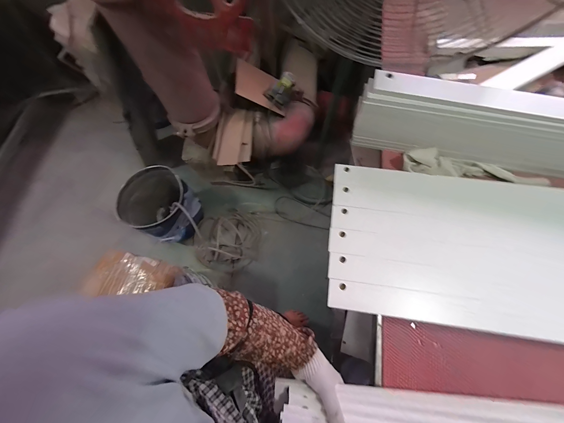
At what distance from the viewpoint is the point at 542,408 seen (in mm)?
411

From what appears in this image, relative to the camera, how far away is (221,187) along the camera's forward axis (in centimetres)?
136.0

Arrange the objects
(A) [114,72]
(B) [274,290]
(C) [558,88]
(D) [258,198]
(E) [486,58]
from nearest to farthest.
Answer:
(C) [558,88] → (E) [486,58] → (A) [114,72] → (B) [274,290] → (D) [258,198]

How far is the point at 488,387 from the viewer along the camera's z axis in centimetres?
44.1

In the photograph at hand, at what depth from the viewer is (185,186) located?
1.136 m

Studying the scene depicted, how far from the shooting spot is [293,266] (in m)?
1.261

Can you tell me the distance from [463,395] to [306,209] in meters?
0.999

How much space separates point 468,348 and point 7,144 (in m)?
2.186

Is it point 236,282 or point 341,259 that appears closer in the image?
point 341,259

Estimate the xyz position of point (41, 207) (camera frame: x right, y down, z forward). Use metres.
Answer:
(-1.488, -0.028, 1.479)

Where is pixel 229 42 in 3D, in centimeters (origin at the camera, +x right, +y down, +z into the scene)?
(-16.6, -53.3, 75.2)

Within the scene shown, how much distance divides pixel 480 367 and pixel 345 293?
0.278m

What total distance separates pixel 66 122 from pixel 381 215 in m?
2.088

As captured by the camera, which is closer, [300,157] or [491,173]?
[491,173]

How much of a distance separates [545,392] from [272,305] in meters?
0.954

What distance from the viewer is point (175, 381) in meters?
0.196

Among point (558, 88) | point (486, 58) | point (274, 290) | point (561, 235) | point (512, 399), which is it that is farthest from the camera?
point (274, 290)

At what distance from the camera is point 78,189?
1.486 meters

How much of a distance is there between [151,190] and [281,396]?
3.594ft

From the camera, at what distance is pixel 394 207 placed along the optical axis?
1.965ft

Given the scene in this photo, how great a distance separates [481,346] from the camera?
18.98 inches

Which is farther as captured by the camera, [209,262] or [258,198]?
[258,198]

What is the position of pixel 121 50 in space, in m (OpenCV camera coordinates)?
(-0.589, -0.591, 0.875)
